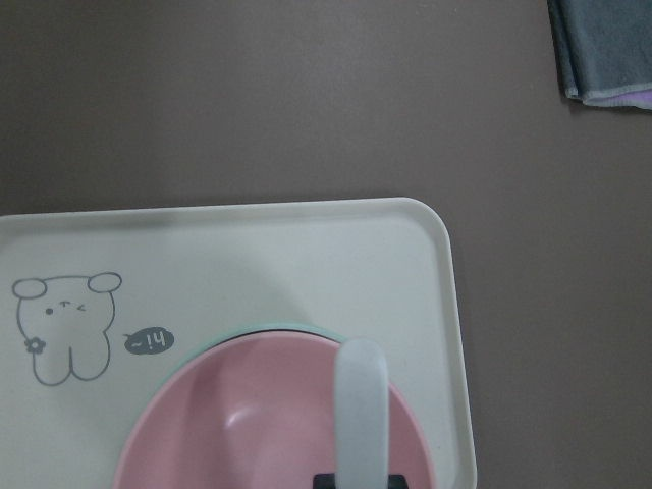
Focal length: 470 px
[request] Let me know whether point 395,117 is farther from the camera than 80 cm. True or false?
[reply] false
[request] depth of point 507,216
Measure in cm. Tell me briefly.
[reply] Looks like 36.8 cm.
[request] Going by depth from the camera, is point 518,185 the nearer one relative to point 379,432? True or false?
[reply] false
